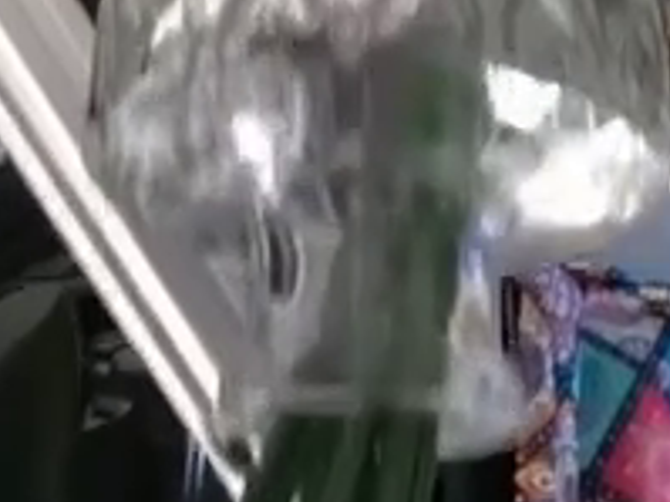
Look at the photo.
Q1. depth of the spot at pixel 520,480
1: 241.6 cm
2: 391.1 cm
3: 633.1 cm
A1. 1: 241.6 cm

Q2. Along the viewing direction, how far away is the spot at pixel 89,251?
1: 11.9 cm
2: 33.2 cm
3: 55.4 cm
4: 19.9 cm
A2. 4: 19.9 cm

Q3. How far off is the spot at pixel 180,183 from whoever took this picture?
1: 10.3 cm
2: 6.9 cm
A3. 1: 10.3 cm

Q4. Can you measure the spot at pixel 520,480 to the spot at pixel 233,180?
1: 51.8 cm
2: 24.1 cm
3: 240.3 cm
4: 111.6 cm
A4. 3: 240.3 cm

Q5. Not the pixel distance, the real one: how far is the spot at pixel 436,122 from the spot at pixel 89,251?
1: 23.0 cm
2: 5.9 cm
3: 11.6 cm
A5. 3: 11.6 cm

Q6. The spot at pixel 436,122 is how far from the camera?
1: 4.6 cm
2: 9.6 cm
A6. 2: 9.6 cm

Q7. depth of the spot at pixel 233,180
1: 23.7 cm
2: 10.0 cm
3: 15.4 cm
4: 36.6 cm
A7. 2: 10.0 cm

